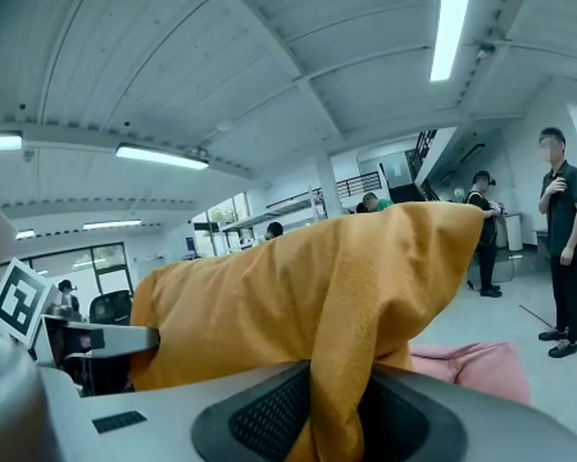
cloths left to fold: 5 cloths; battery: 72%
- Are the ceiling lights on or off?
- The ceiling lights are on.
- What's the range from the camera to the spot at pixel (177, 202), in m? Roughly is fine.
- 4.5 meters
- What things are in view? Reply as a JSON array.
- ["yellow-orange cloth", "pink cloth-like item", "people", "ceiling lights", "black and white marker", "office chair", "windows", "railing"]
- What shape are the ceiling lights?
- Long, thin rectangles
- What's the range from the camera to the spot at pixel (328, 118), in m? Roughly is fine.
- 2.4 meters
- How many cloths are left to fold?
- 5 cloths
- From the camera, how far is the spot at pixel (309, 130), in m? Roughly is fine.
- 2.9 meters
